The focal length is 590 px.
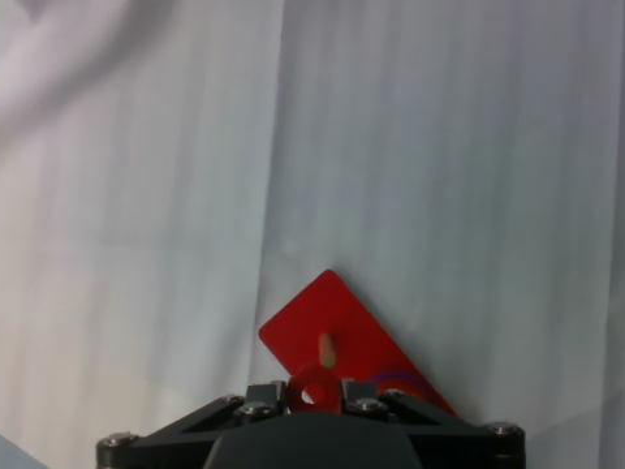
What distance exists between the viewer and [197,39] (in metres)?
0.37

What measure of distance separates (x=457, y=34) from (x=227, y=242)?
0.20 meters

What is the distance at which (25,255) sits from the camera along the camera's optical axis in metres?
0.36

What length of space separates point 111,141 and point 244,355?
0.15 m

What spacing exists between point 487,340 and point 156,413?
0.677 ft

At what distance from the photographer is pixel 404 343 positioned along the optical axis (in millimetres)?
362

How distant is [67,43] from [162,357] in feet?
0.67

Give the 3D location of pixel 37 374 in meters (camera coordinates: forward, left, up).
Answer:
(0.358, 0.165, -0.084)

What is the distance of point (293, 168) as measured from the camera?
0.37 metres

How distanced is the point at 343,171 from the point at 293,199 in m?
0.04

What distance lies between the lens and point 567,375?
1.188 ft

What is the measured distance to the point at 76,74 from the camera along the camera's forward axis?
14.51 inches

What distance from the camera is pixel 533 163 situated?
1.212 ft

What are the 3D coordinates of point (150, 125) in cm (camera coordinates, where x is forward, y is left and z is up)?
(36.8, 10.1, 6.8)

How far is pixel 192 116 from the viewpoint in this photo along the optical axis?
0.37 m

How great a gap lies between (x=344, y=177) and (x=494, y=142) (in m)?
0.10

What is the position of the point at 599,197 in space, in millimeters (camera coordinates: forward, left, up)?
(369, -181, 23)

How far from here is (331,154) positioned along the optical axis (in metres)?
0.37
